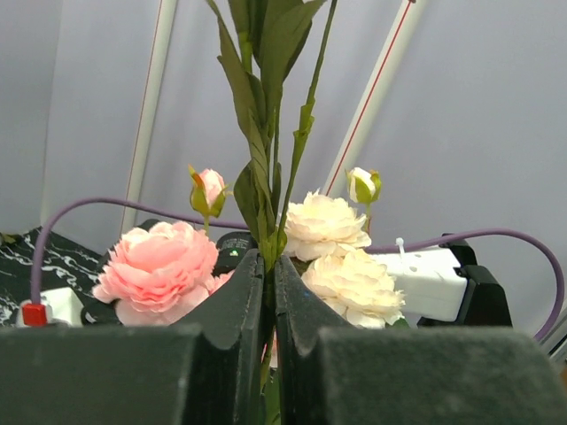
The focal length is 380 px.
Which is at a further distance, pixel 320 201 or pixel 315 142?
pixel 315 142

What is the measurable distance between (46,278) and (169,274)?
664mm

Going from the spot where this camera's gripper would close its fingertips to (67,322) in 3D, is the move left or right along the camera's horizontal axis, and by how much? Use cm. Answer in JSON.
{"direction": "left", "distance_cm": 19.1}

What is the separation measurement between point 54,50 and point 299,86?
1.577ft

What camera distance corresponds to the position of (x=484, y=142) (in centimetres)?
60.9

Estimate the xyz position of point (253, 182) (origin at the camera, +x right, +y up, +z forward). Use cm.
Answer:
(-1.0, 1.0, 12.9)

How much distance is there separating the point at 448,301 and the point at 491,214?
0.37 m

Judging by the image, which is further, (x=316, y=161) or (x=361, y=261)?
(x=316, y=161)

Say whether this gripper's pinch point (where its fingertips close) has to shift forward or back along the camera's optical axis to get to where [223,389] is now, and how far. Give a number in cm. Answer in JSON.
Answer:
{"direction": "back", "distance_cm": 10.1}

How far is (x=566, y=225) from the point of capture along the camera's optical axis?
0.63 metres

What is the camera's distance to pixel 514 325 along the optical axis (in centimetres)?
71.6

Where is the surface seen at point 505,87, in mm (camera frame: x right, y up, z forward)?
(331, 187, 575)

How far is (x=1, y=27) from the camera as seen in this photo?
59.3 cm

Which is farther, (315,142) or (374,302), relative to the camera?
(315,142)

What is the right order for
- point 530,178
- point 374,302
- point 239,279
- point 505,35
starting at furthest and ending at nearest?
point 530,178 > point 505,35 > point 374,302 > point 239,279

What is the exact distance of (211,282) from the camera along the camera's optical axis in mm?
245

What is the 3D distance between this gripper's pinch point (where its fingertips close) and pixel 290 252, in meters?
0.16

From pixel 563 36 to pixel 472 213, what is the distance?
0.28 m

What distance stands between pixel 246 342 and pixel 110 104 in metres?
0.77

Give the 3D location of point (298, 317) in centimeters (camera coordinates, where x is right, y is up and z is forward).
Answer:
(0.3, -2.3, 8.4)

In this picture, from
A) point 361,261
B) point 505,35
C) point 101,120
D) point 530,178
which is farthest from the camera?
point 101,120

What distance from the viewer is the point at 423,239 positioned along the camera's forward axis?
68.9 cm

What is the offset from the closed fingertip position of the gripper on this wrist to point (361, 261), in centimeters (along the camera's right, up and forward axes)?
(6.5, -1.8, 14.1)

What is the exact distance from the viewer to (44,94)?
2.387 feet

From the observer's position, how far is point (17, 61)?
64.4cm

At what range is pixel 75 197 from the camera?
82.2 centimetres

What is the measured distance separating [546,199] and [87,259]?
892mm
